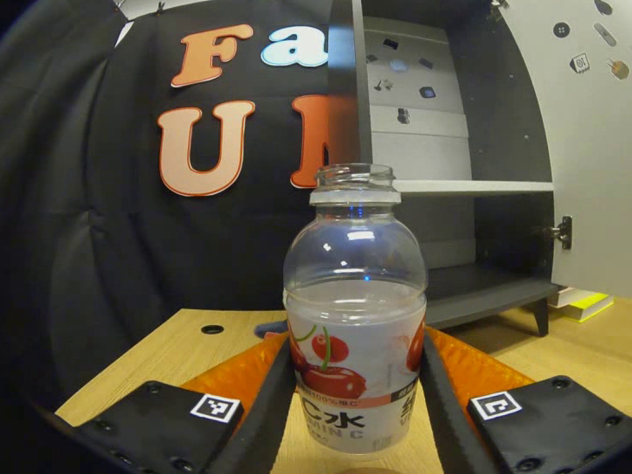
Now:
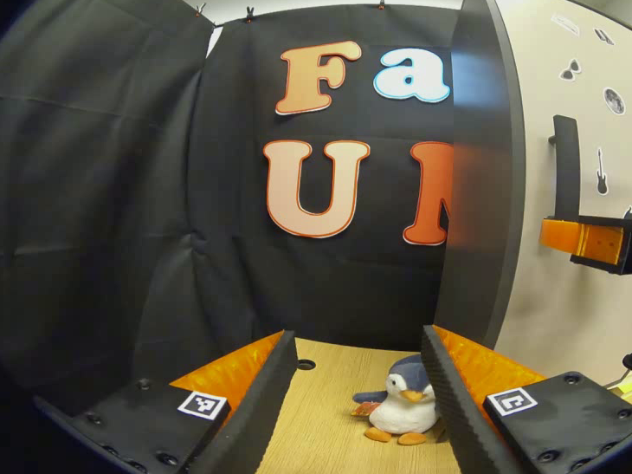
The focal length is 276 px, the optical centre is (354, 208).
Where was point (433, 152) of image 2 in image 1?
[312, 103]
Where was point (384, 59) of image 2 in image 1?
[273, 36]
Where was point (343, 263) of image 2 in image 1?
[234, 219]
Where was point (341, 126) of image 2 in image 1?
[229, 91]
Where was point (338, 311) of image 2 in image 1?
[237, 273]
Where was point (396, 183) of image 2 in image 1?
[279, 134]
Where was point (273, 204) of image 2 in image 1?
[165, 169]
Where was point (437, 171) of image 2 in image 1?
[317, 118]
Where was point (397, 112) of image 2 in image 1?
[281, 76]
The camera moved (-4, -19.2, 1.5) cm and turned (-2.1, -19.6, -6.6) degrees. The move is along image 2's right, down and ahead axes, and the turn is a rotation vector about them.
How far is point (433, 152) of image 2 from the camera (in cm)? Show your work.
Same point in image 1: (312, 103)
Lens distortion: too large to triangulate
Estimated depth ≈ 70.1 cm
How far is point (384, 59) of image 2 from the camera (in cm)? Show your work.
Same point in image 1: (273, 36)
Lens distortion: too large to triangulate
Estimated depth ≈ 76.7 cm
